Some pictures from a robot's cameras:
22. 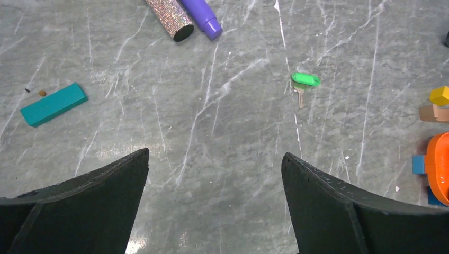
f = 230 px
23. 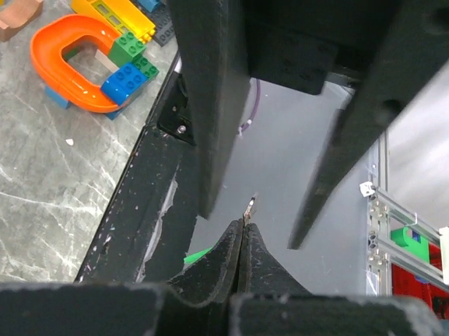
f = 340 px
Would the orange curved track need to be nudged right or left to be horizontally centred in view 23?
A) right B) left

A

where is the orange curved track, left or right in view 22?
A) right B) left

A

